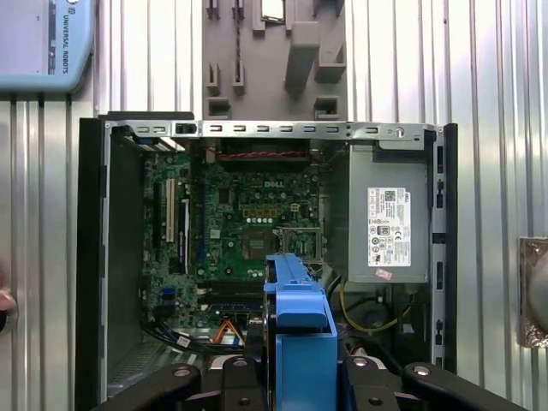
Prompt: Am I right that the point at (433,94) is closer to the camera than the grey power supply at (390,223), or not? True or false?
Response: false

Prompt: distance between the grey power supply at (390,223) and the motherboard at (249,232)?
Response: 20 cm

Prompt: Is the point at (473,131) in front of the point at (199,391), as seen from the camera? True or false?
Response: false

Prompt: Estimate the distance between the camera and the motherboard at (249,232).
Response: 47 cm

